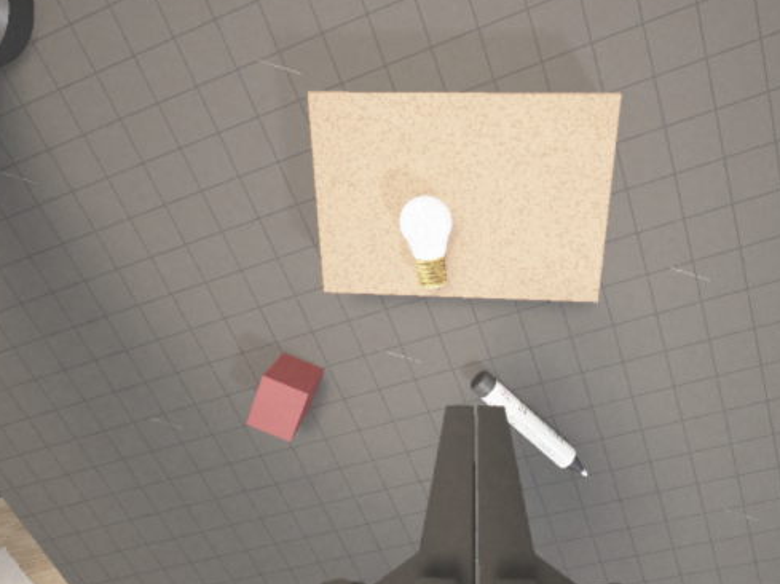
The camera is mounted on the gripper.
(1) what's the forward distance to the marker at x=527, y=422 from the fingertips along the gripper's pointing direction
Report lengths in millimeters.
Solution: The axial distance from the jaws to the marker at x=527, y=422 is 195 mm.
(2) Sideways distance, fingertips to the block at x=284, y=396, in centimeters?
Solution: The off-center distance of the block at x=284, y=396 from the gripper centerline is 13.2 cm to the left.
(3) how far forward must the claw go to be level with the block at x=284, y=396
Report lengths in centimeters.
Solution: The forward distance from the fingertips along the approach axis to the block at x=284, y=396 is 18.2 cm.
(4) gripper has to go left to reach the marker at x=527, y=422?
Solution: No.
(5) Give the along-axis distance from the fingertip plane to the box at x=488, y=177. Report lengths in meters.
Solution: Moving straight along its axis, the tool tip reaches the level of the box at x=488, y=177 after 0.158 m.
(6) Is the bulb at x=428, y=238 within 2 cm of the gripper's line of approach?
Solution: No.
